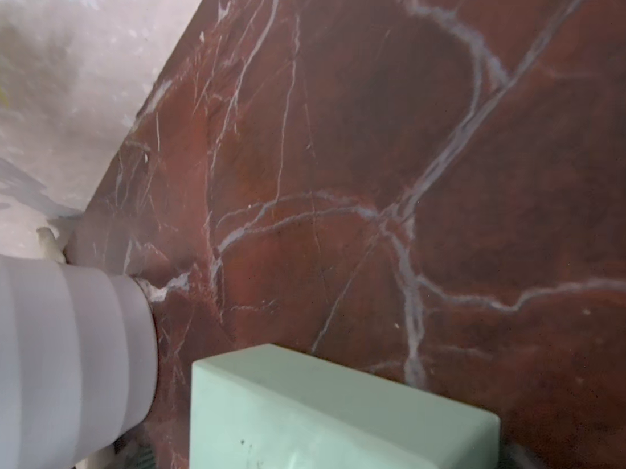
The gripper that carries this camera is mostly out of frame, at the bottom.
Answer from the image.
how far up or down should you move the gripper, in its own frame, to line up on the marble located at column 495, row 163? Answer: The gripper should go 6.0 cm up.
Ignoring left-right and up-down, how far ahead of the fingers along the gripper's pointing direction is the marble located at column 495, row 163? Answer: Looks like 3.7 cm.
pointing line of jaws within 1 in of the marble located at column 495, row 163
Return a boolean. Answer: False
